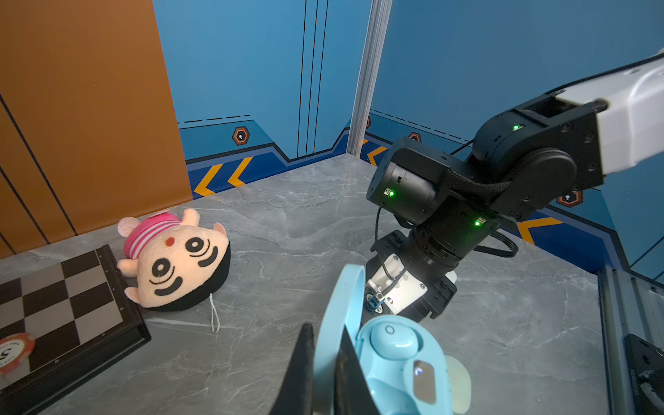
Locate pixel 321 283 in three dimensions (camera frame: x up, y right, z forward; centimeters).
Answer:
(-12.6, -0.5, 39.0)

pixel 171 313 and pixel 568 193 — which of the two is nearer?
pixel 568 193

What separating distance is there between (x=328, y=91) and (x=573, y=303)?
72.9cm

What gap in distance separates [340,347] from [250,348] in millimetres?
273

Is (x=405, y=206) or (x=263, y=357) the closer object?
(x=405, y=206)

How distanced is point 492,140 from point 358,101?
683 millimetres

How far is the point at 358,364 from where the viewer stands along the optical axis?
7.1 cm

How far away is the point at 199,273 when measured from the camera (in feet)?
0.967

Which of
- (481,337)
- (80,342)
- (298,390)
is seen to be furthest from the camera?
(481,337)

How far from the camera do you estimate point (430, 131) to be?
28.15 inches

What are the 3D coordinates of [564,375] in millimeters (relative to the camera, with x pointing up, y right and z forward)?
(-222, 332, 320)

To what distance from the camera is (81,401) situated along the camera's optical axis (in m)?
0.237

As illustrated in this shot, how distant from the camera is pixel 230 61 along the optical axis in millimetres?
491

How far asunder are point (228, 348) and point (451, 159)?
0.331m

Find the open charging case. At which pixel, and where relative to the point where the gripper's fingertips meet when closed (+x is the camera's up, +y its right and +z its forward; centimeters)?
(395, 380), offset (-1.8, 3.1, 0.2)

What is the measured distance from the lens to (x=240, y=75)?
518 millimetres

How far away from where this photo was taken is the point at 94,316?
26.7cm

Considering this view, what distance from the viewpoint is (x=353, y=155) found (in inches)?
35.91
